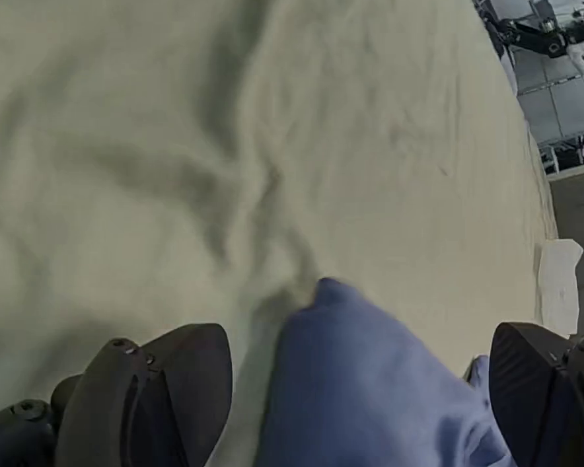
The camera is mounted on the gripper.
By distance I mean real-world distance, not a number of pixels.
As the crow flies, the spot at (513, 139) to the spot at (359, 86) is 690 millimeters.
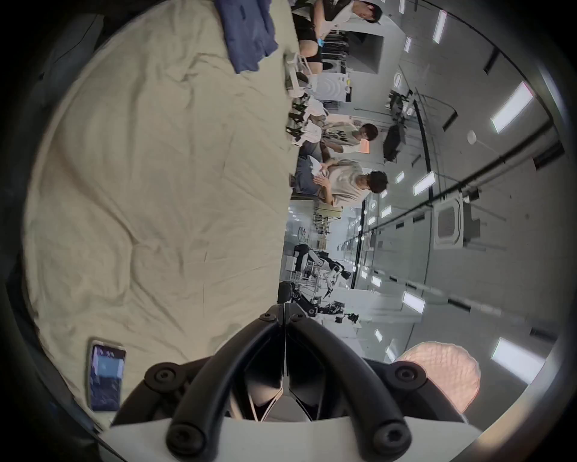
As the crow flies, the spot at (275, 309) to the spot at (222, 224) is 357 millimeters.
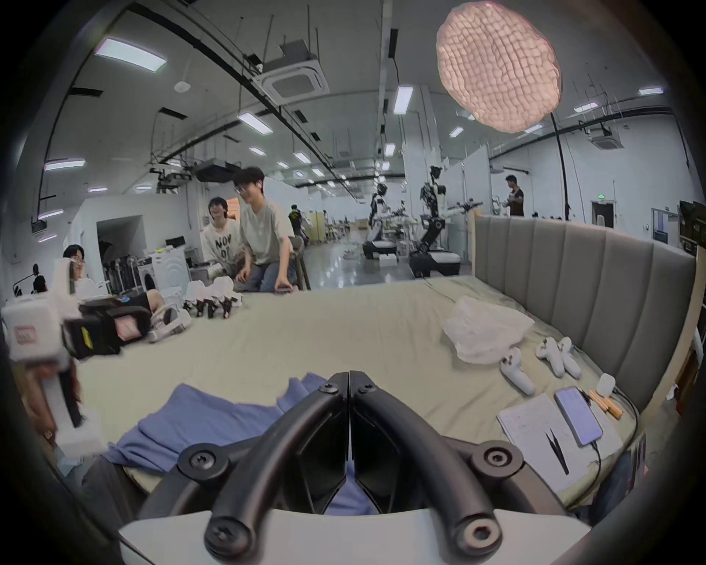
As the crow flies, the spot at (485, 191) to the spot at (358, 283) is 2162 millimeters.
